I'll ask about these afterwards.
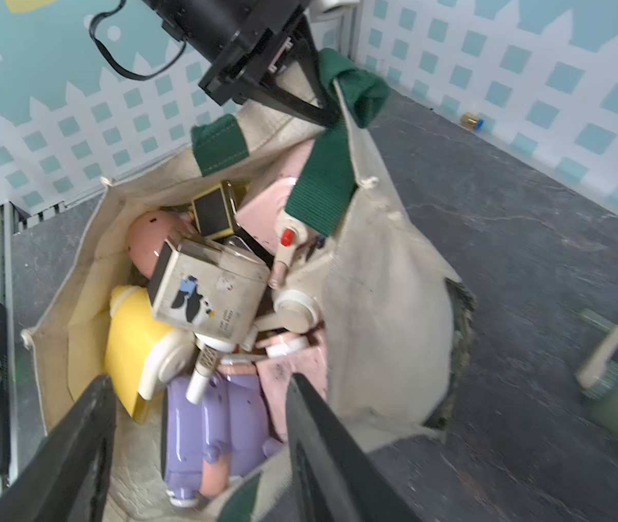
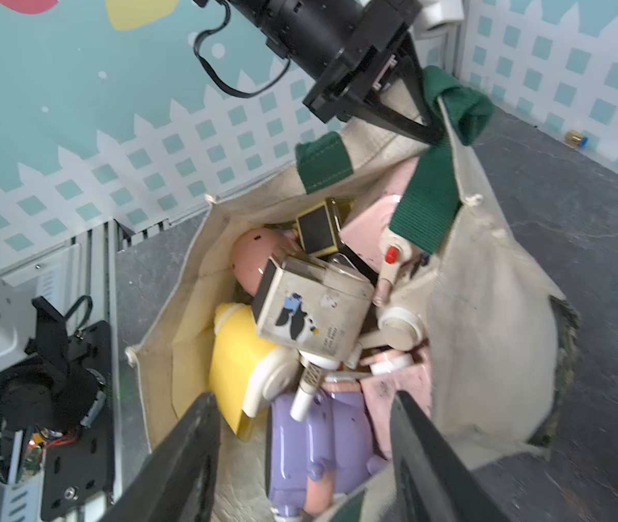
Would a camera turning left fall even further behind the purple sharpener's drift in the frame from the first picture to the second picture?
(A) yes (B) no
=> A
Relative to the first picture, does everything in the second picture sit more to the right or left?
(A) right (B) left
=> A
